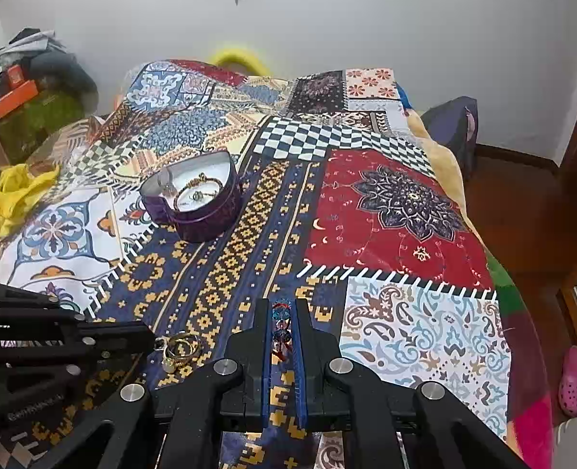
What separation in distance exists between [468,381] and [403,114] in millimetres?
596

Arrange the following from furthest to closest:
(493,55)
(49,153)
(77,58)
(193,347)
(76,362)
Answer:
(77,58) → (493,55) → (49,153) → (193,347) → (76,362)

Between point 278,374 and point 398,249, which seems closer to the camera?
point 278,374

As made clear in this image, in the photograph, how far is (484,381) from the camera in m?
0.137

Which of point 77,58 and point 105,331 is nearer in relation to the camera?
point 105,331

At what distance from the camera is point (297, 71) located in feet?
4.276

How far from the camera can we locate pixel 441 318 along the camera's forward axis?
0.567ft

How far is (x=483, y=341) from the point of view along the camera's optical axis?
15.5cm

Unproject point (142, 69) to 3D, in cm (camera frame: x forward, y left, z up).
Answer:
(61.0, 37.0, 42.4)

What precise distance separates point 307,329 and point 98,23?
6.094ft

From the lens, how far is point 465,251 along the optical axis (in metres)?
0.218

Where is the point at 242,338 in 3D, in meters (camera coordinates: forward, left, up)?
(0.093, 0.015, -0.034)

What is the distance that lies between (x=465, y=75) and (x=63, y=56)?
7.135 feet

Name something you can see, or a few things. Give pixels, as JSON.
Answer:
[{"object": "purple heart box", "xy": [199, 202]}]

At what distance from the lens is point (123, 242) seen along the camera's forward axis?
0.256m

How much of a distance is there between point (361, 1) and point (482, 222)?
44.42 inches

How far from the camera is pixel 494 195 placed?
4.069 feet

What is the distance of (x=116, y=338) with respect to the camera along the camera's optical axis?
0.148m
